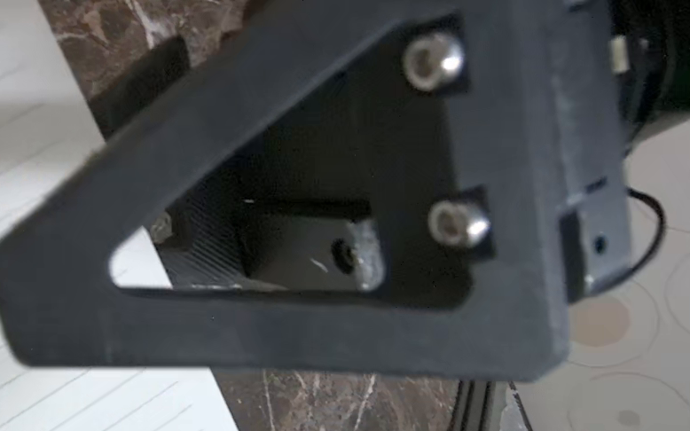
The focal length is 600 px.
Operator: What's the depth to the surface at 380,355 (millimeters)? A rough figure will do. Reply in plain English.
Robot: 87mm or so.
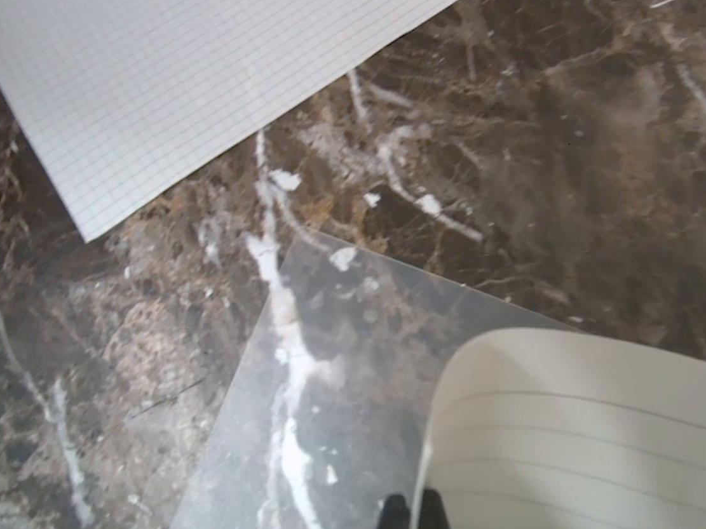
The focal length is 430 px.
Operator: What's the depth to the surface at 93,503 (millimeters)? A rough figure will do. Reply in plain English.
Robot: 151mm or so.
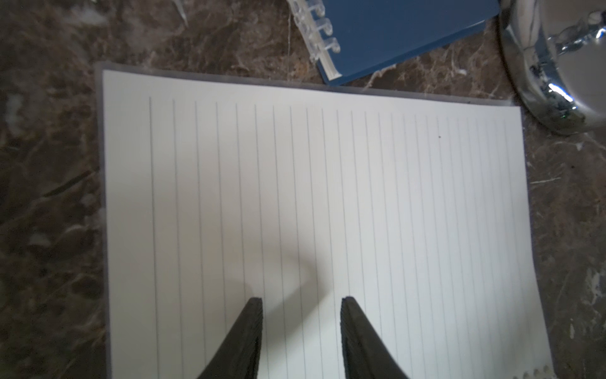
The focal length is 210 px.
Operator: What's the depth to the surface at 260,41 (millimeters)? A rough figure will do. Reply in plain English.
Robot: 112mm or so.
